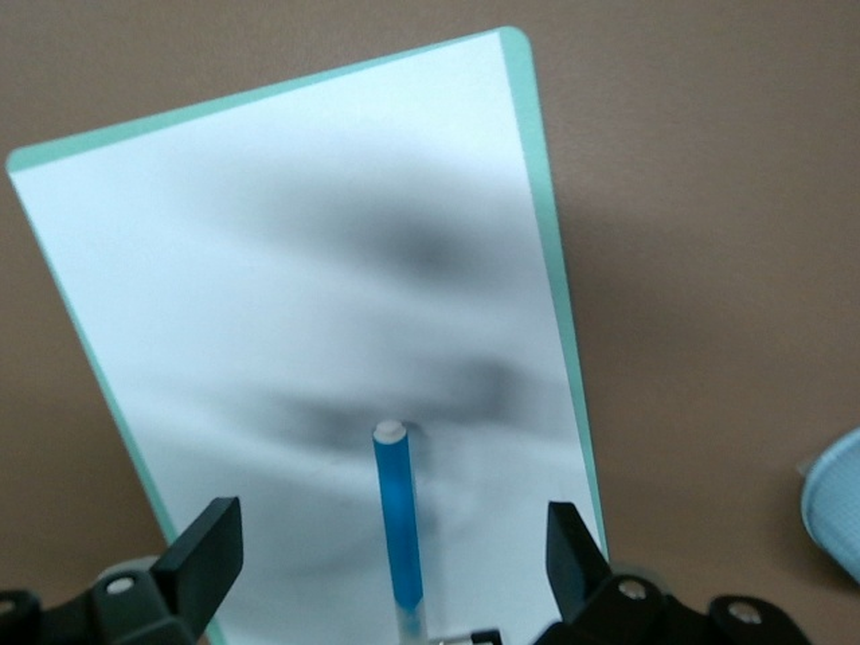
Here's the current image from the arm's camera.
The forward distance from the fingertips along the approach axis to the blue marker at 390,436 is 7 cm.
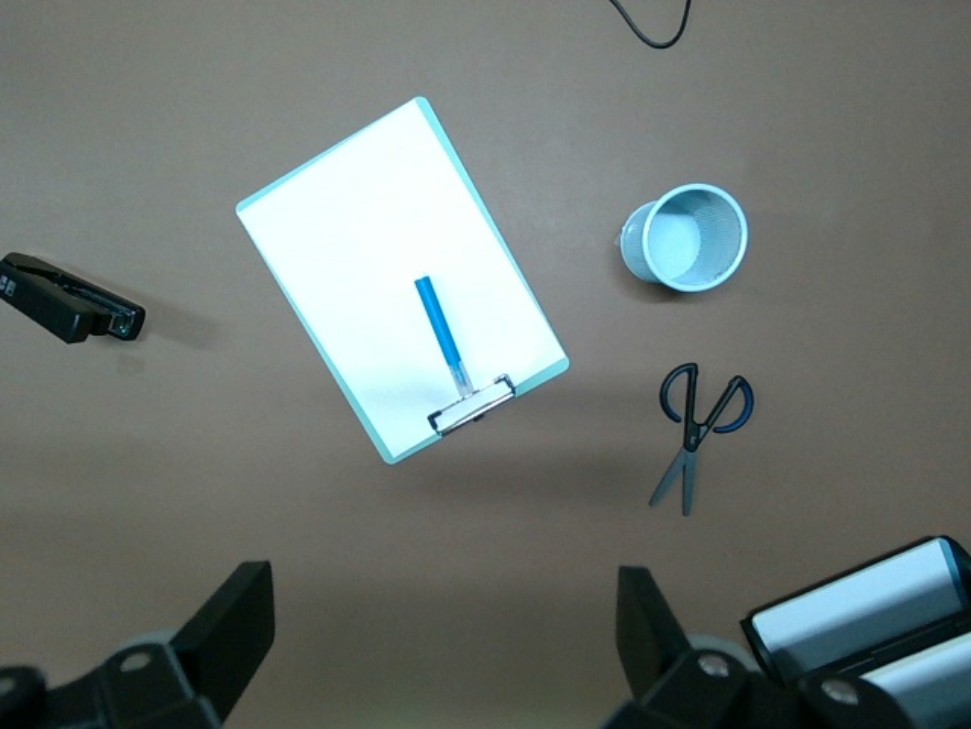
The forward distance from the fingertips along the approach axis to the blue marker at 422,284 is 43 cm.
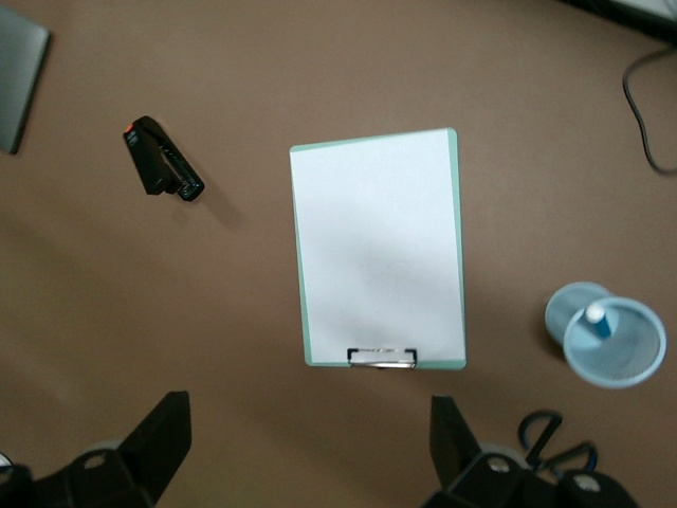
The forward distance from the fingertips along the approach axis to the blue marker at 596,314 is 22 cm.
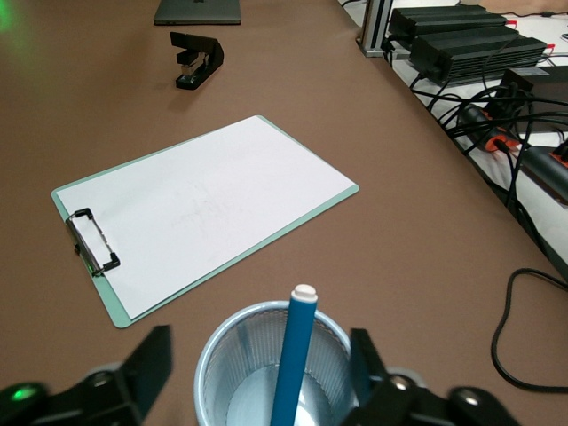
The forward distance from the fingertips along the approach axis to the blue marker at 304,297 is 3 cm.
